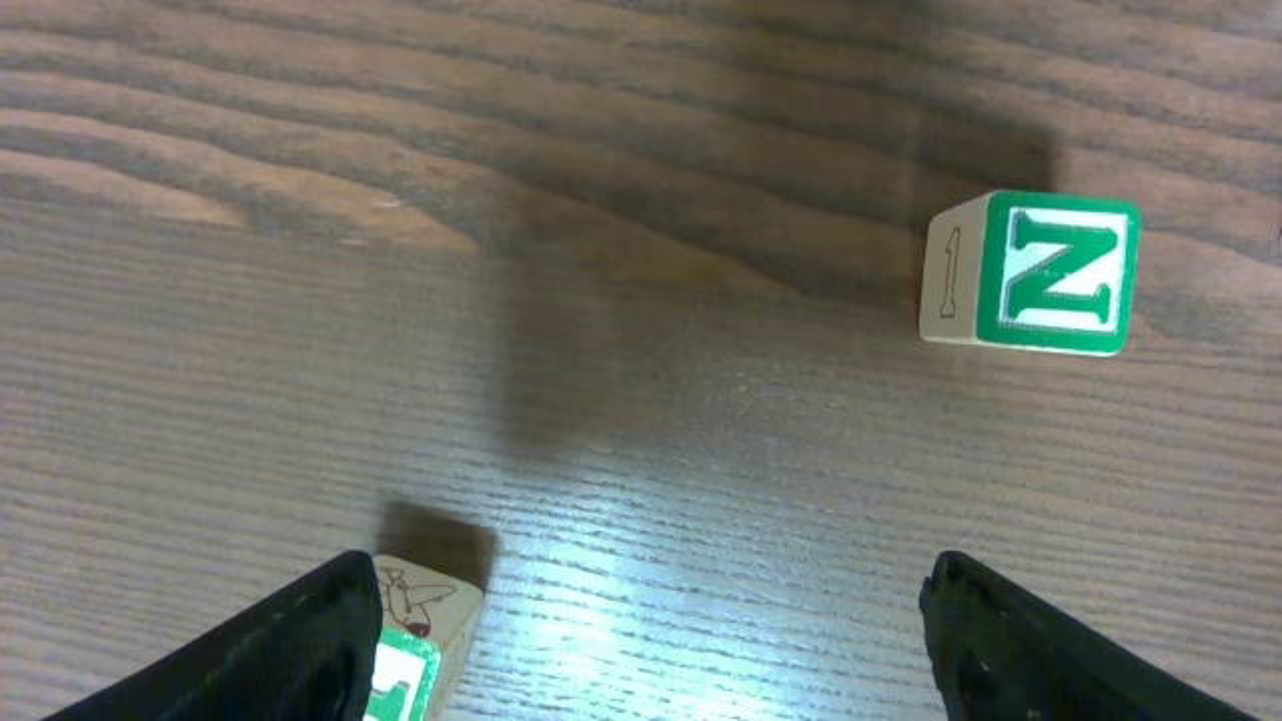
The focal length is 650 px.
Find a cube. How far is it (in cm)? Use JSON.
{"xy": [1030, 251], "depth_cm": 12.3}
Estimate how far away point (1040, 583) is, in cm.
15.6
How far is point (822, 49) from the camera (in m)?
0.152
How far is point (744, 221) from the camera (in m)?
0.155
